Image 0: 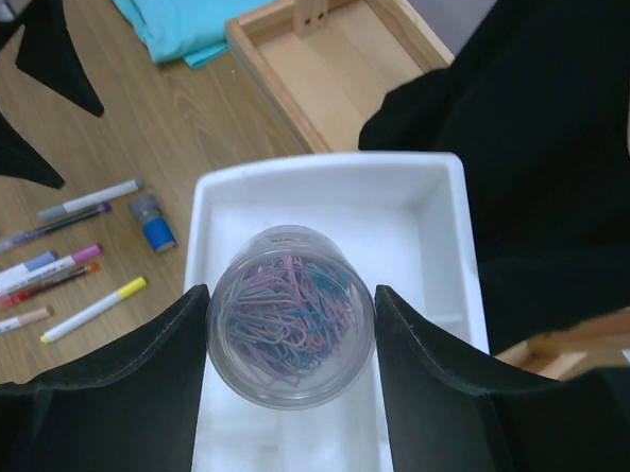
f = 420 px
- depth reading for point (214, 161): 53.2 cm
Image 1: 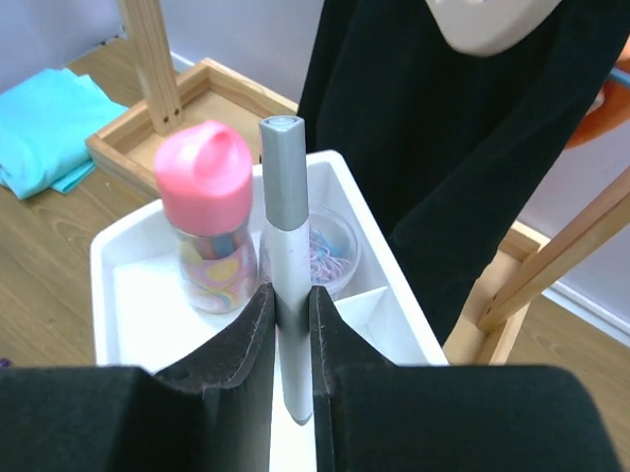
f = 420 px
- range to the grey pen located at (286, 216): 11.6 cm
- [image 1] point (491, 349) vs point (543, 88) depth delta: 30.2 cm
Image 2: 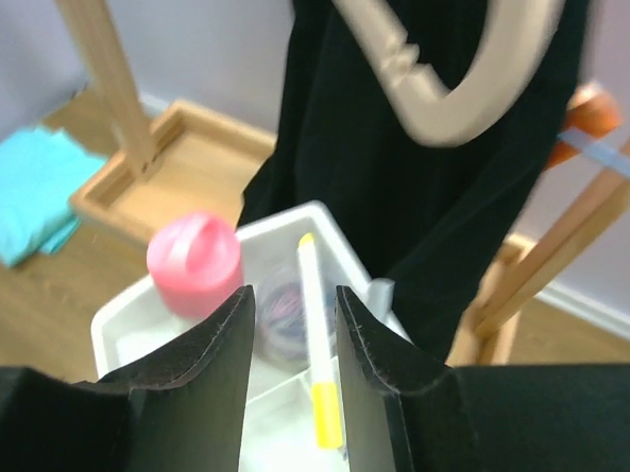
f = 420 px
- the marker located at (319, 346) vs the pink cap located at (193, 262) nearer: the pink cap
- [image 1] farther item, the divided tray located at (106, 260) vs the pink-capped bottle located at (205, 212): the divided tray
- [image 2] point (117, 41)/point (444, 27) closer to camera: point (444, 27)
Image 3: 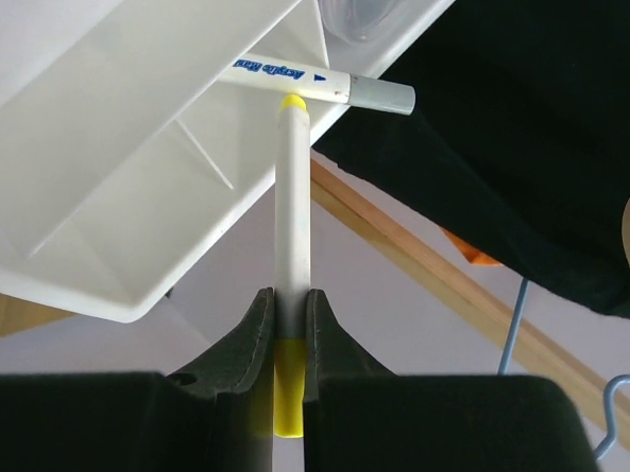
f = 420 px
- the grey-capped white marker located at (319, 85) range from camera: 16.7 cm
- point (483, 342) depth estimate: 48.1 cm
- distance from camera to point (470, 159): 21.0 cm
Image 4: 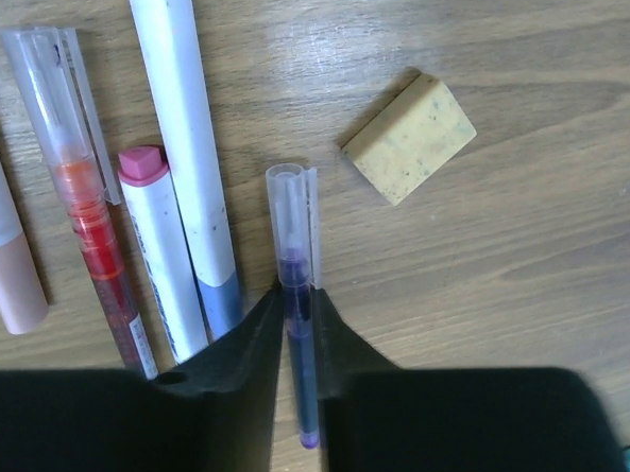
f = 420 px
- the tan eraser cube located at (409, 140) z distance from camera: 11.4 cm
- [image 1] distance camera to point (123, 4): 45.5 cm
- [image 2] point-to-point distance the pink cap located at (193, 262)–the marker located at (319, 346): 8.7 cm
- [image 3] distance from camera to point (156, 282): 16.9 cm
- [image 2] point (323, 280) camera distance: 27.4 cm
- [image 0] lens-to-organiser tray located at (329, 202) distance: 30.3 cm
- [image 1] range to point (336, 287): 23.5 cm
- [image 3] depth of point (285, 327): 11.6 cm
